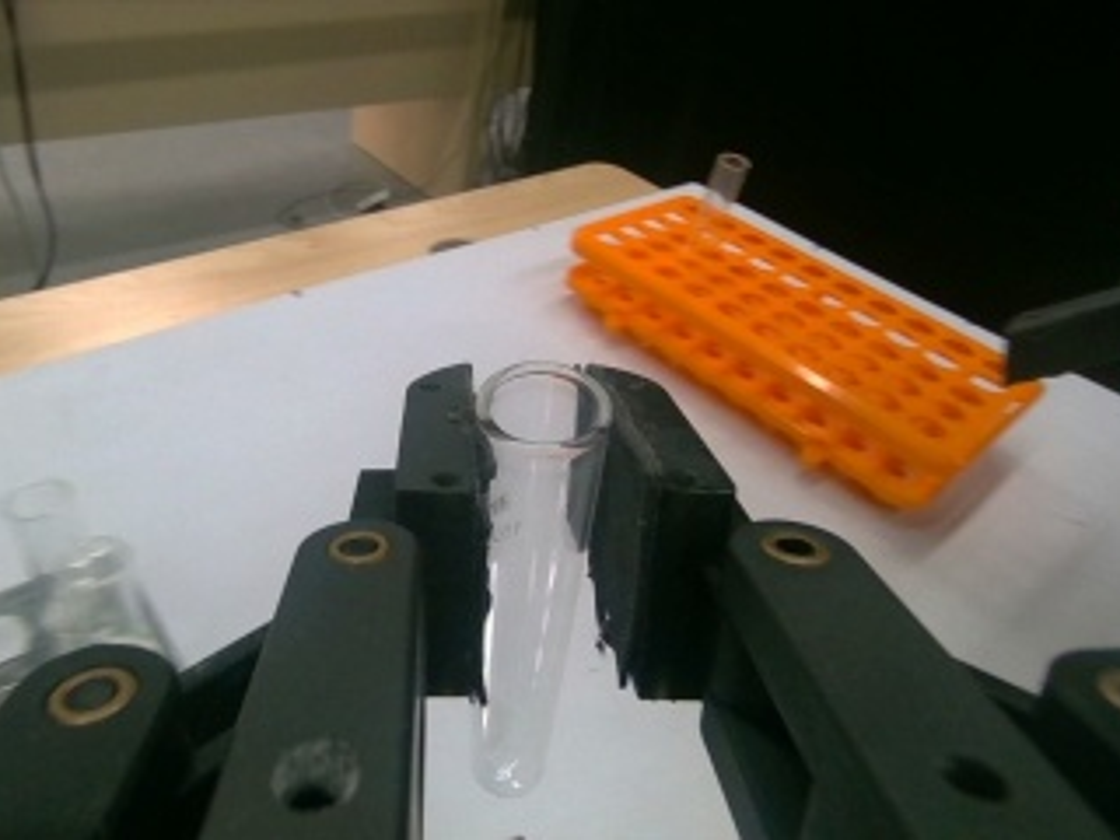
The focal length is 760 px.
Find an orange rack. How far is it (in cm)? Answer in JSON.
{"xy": [845, 369], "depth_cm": 38.0}
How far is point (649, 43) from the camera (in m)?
1.308
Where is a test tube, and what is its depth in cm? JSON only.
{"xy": [540, 404], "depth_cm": 10.4}
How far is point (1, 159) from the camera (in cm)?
142.9
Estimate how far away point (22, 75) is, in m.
1.272
